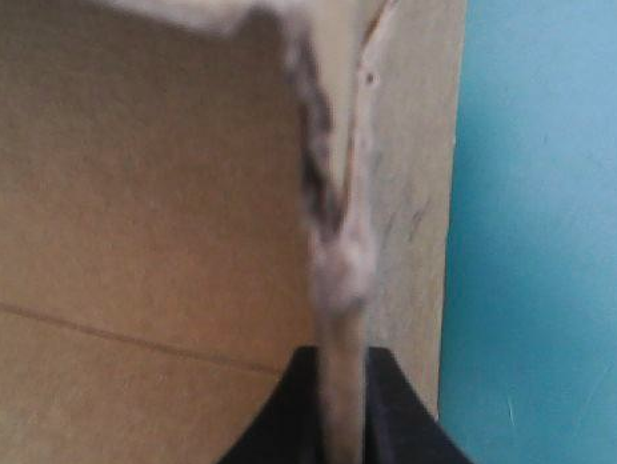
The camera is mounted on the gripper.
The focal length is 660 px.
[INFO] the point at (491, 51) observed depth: 0.23 m
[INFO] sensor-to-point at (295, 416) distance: 0.09 m
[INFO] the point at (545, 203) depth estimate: 0.23 m
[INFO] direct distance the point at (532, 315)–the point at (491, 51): 0.09 m
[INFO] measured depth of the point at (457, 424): 0.23 m
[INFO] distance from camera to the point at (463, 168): 0.23 m
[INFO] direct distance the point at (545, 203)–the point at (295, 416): 0.16 m
